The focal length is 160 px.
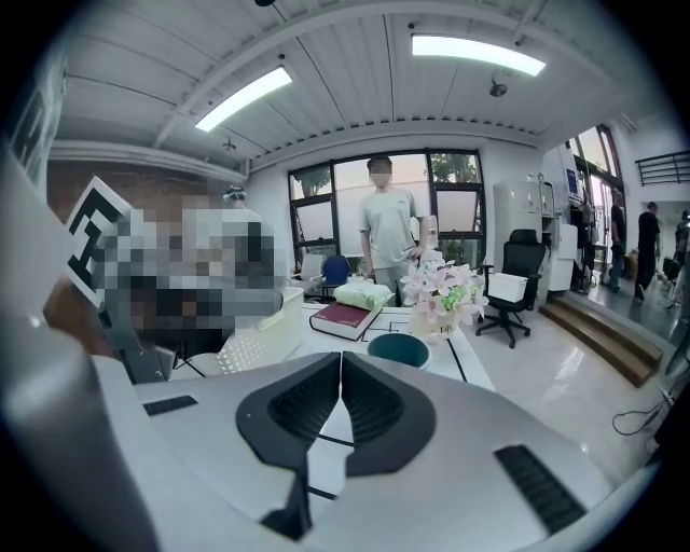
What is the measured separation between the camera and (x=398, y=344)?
0.720 feet

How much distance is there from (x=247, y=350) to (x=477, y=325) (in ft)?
7.359

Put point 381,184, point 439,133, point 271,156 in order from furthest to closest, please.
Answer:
point 271,156 > point 439,133 > point 381,184

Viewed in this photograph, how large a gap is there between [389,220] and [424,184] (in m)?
1.820

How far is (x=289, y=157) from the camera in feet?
8.167

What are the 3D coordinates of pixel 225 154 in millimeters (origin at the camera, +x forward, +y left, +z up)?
(2162, 2172, 2156)

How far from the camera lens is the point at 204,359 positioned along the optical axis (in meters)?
0.244

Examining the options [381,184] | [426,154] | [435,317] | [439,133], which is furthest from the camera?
[426,154]

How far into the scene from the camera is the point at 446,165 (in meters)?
2.160

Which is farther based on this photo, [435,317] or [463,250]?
[463,250]

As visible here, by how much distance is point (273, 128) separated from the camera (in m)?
1.848

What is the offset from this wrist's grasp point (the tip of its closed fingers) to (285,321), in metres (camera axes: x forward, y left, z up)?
(0.228, 0.125, -0.052)

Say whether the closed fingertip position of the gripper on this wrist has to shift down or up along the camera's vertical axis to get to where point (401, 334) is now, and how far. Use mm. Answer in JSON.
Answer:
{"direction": "down", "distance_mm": 34}

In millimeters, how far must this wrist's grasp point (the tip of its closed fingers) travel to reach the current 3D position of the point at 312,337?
365

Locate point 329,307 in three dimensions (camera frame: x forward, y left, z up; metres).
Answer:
(0.523, 0.054, -0.112)

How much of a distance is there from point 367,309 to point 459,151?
10.612 ft

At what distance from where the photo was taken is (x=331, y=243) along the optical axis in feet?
9.881

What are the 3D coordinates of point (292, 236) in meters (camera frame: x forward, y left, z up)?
(3.093, 1.048, 0.729)

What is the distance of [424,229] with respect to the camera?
47.91 inches

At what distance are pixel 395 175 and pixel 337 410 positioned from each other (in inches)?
119.59

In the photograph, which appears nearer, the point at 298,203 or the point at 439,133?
the point at 439,133

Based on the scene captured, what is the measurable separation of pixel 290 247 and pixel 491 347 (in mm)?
3339

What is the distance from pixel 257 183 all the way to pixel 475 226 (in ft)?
13.722

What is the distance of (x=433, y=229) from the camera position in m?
1.968

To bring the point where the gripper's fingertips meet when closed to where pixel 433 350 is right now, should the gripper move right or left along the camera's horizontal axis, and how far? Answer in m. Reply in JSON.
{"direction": "right", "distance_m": 0.212}

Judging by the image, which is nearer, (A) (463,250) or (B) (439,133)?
(B) (439,133)

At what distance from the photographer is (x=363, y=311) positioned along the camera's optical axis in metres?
0.475
